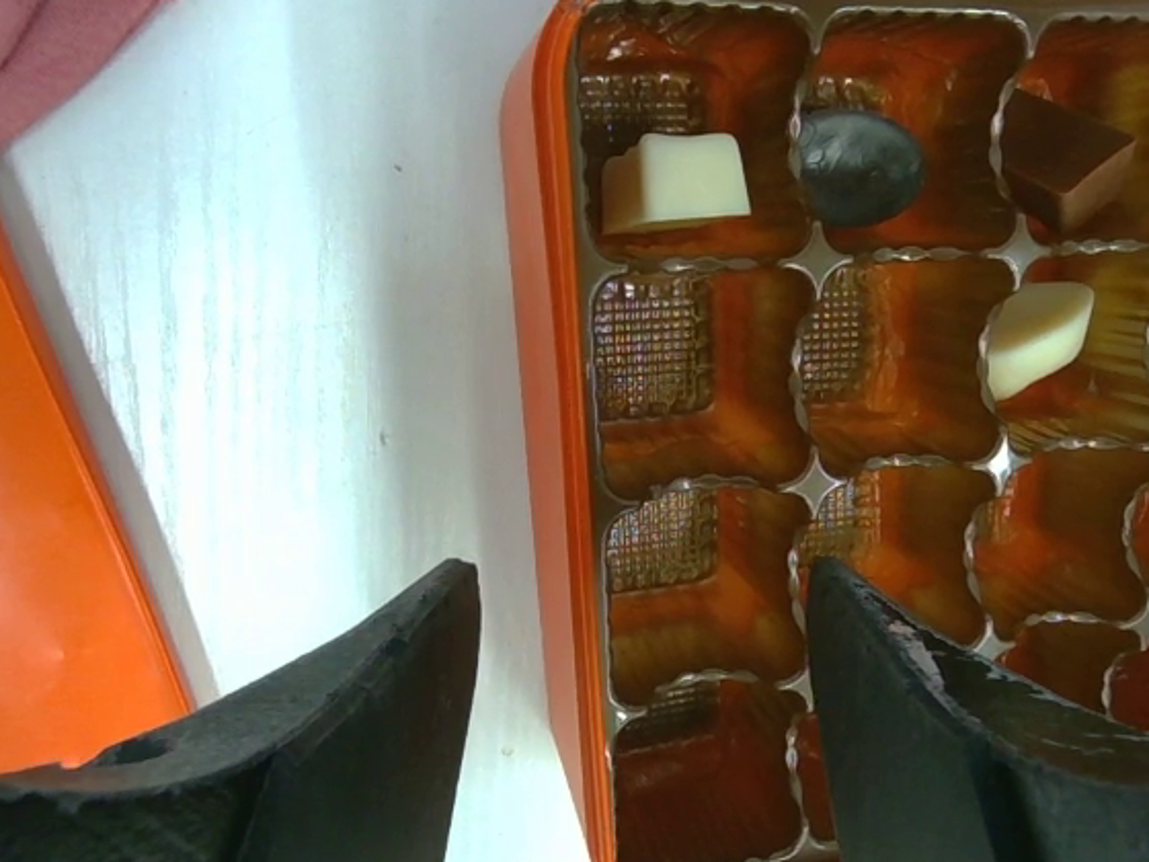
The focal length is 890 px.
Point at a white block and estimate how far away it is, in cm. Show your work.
Location: (678, 179)
Opposite edges: (603, 185), (742, 176)
Size in pixels = √((742 − 603)² + (185 − 176)²) = 139 px
Real size ≈ 2.6 cm
Distance from the camera = focal length × real size ÷ size in pixels = 890 × 2.6 ÷ 139 = 16.6 cm
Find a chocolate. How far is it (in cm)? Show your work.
Location: (1063, 152)
Opposite edges: (1036, 216), (1077, 113)
Size in pixels = √((1077 − 1036)² + (216 − 113)²) = 111 px
Real size ≈ 2.2 cm
Distance from the camera = focal length × real size ÷ size in pixels = 890 × 2.2 ÷ 111 = 17.6 cm
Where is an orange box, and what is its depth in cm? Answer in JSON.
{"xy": [1125, 477], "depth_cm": 20.4}
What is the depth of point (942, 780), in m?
0.08
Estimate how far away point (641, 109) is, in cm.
17.4
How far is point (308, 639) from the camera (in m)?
0.20
